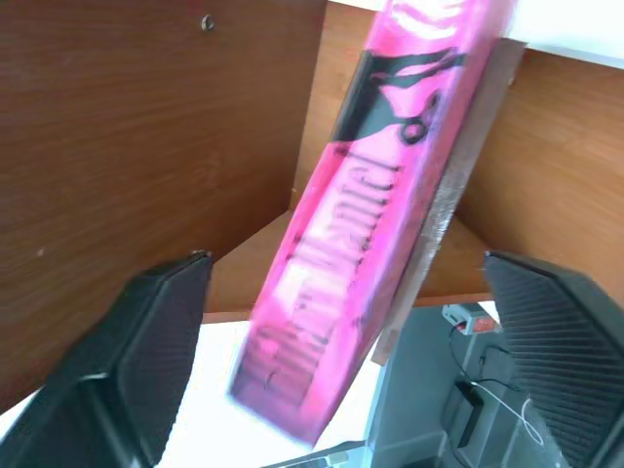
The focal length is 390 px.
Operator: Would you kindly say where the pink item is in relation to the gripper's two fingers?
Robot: The pink item is between the gripper's two dark fingers.
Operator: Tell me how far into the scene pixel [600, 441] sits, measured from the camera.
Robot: 6.6 cm
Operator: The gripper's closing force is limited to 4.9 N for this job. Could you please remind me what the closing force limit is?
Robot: 4.9 N
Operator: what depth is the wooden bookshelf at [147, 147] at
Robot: 19.1 cm
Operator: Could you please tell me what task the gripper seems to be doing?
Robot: The gripper seems to be placing a book on a wooden shelf or taking it off.
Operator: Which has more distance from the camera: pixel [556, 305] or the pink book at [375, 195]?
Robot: the pink book at [375, 195]
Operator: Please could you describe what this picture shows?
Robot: A bright pink book with black lettering stands upright in a wooden shelf compartment, seen between two dark gripper fingers, with a grey container holding cables at the lower right.
